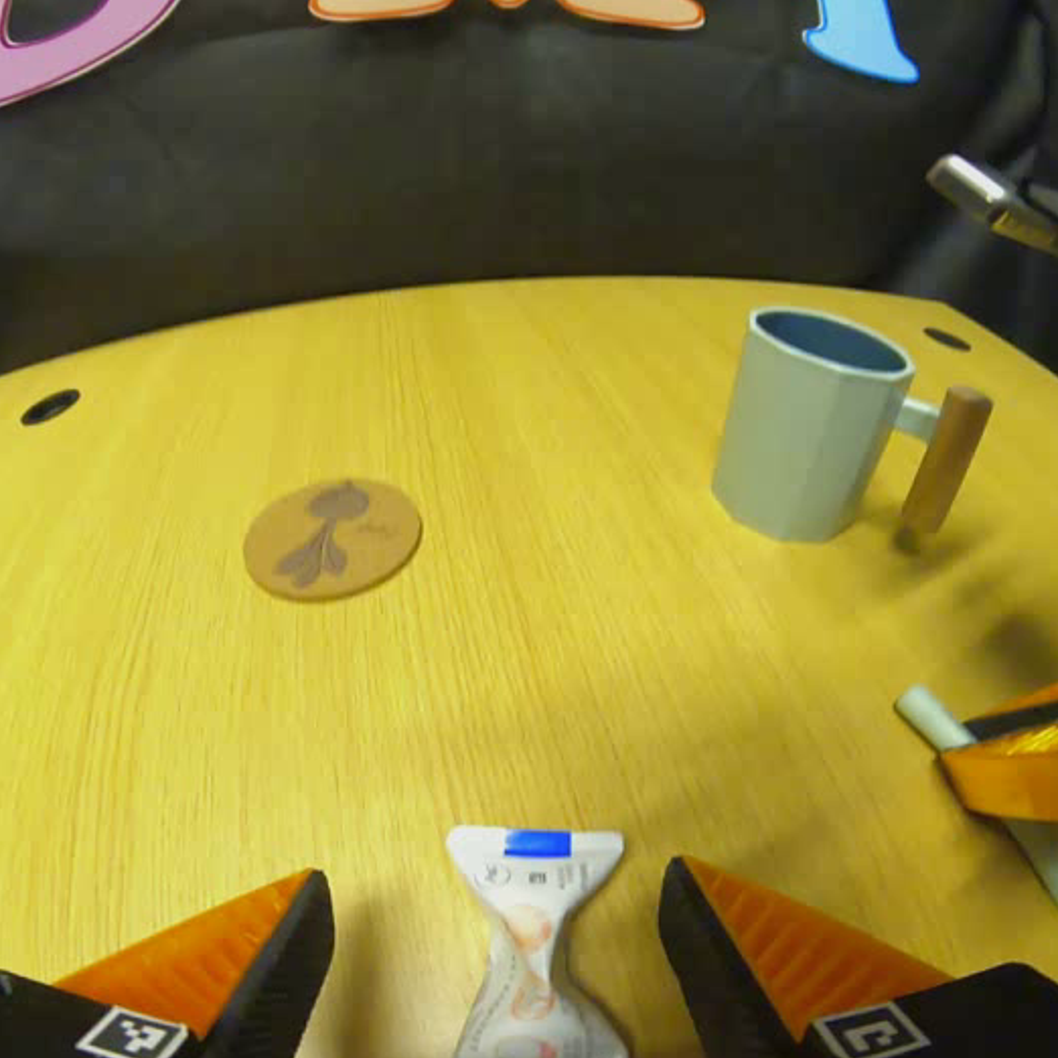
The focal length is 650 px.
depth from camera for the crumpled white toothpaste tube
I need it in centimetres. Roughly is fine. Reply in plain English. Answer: I'd estimate 12 centimeters.
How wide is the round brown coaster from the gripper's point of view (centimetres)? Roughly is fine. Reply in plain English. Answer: Close to 8 centimeters.
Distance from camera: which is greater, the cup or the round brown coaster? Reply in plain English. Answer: The round brown coaster.
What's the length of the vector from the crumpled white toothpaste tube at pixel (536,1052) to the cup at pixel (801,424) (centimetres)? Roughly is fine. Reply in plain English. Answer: roughly 25 centimeters
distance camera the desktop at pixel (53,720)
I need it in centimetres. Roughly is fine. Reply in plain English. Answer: Its depth is about 21 centimeters.
